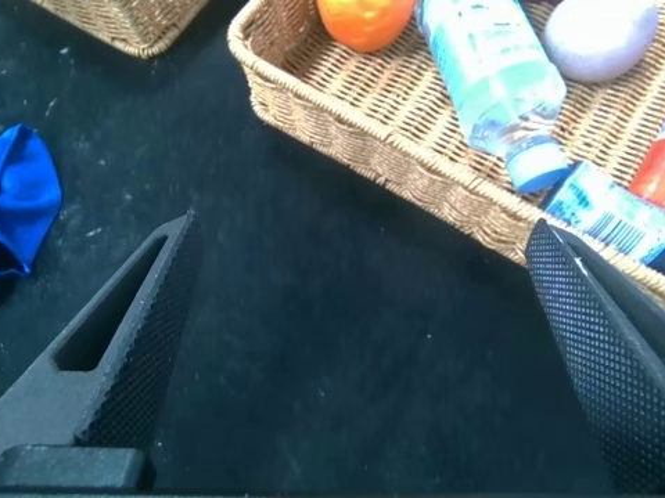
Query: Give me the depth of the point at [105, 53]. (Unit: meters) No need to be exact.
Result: ~0.38 m
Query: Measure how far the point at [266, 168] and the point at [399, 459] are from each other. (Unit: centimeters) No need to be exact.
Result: ~22 cm
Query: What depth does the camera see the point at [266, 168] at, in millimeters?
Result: ~335 mm
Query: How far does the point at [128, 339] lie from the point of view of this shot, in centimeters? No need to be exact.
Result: ~8 cm
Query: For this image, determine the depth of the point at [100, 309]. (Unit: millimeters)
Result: ~90 mm
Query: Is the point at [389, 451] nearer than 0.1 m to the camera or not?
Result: nope
